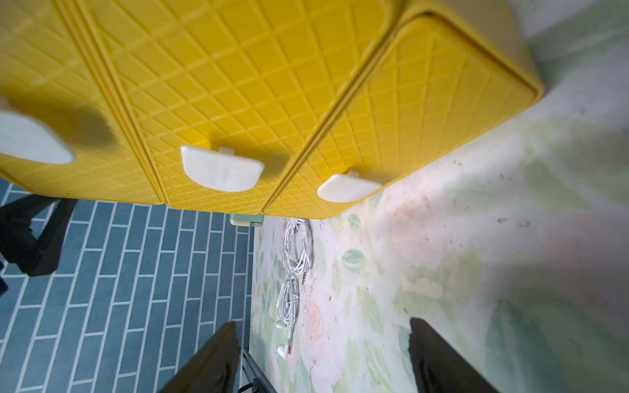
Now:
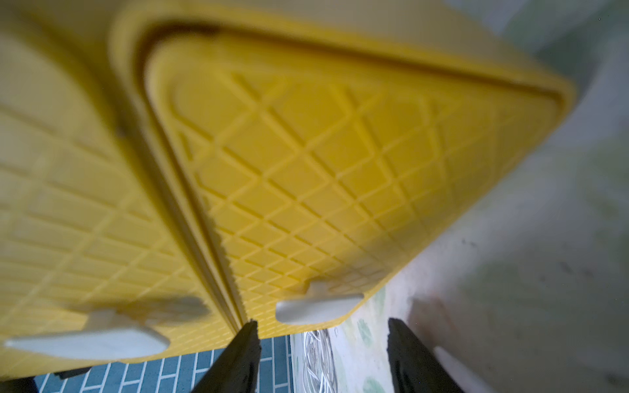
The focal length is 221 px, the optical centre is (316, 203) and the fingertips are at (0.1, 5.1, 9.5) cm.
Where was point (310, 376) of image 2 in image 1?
[287, 257]
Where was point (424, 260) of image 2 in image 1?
[423, 172]
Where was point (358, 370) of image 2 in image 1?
[340, 247]
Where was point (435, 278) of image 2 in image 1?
[427, 183]
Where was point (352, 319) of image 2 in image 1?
[343, 214]
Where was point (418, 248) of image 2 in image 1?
[425, 162]
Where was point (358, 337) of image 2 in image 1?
[346, 225]
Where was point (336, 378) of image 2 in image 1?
[314, 256]
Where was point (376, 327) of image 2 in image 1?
[367, 217]
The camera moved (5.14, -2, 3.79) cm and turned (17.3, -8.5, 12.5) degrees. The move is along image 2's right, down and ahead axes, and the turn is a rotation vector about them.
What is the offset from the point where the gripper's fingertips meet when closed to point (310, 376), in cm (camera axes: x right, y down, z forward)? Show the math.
Match in image 1: (287, 257)
Lens distortion: small, but non-square pixels can throw off triangulation
Estimated depth ~ 25.6 cm
Right of the camera ~ -0.8 cm
Down from the camera ~ 18.7 cm
From the fingertips = (right, down, depth) - fingertips = (-0.8, 18.7, 25.6) - (0.1, 5.1, 9.5) = (-0.9, 13.6, 16.1) cm
Is that point where the fingertips would close? no
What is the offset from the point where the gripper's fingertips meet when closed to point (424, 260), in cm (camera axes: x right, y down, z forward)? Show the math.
Match in image 1: (423, 172)
Lens distortion: small, but non-square pixels can throw off triangulation
Estimated depth ~ 8.2 cm
Right of the camera ~ 3.9 cm
Down from the camera ~ 1.9 cm
From the fingertips = (right, down, depth) - fingertips = (3.9, 1.9, 8.2) - (0.1, 5.1, 9.5) = (3.8, -3.2, -1.3) cm
Is that point where the fingertips would close? no
